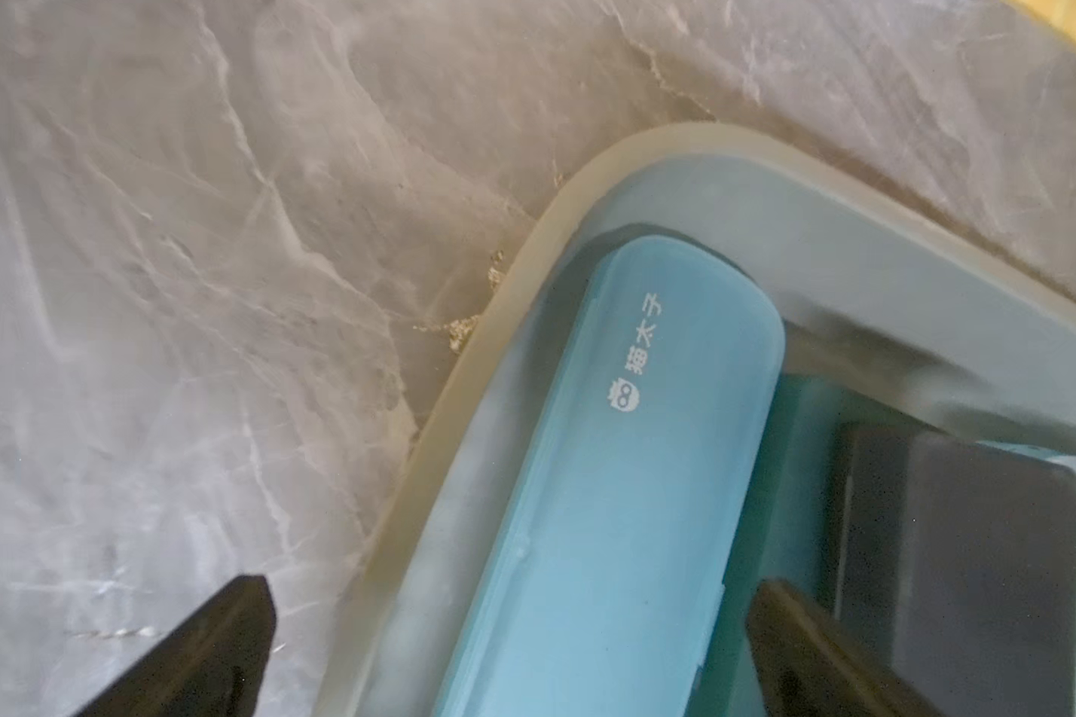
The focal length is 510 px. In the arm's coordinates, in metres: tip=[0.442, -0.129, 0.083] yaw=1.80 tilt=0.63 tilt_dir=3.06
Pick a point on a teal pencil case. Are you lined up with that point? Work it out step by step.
Teal pencil case: pixel (619, 508)
Where the gripper would land, going straight down: (450, 510)
Gap right in the picture ≈ 0.051 m
Gap up in the picture ≈ 0.003 m
Picture right, in the arm's axes = (cos(yaw), sin(yaw)) = (cos(1.80), sin(1.80)) = (-0.227, 0.974)
Picture up, in the arm's axes = (-sin(yaw), cos(yaw)) = (-0.974, -0.227)
Move = gap right × picture right + gap up × picture up = 0.051 × (-0.227, 0.974) + 0.003 × (-0.974, -0.227) = (-0.014, 0.049) m
New position = tip + move = (0.442, -0.129) + (-0.014, 0.049) = (0.428, -0.080) m
Distance to move = √((-0.014)² + 0.049²) = 0.051 m
Lined up (within 0.02 m)? 0.051 ≥ 0.02, so no
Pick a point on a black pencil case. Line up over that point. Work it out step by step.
Black pencil case: pixel (965, 572)
Where the gripper would land, going straight down: (450, 510)
Gap right in the picture ≈ 0.143 m
Gap up in the picture ≈ -0.012 m
Picture right, in the arm's axes = (cos(yaw), sin(yaw)) = (cos(1.80), sin(1.80)) = (-0.227, 0.974)
Picture up, in the arm's axes = (-sin(yaw), cos(yaw)) = (-0.974, -0.227)
Move = gap right × picture right + gap up × picture up = 0.143 × (-0.227, 0.974) + (-0.012) × (-0.974, -0.227) = (-0.021, 0.142) m
New position = tip + move = (0.442, -0.129) + (-0.021, 0.142) = (0.421, 0.013) m
Distance to move = √((-0.021)² + 0.142²) = 0.144 m
Lined up before moving (within 0.02 m)? 0.144 ≥ 0.02, so no
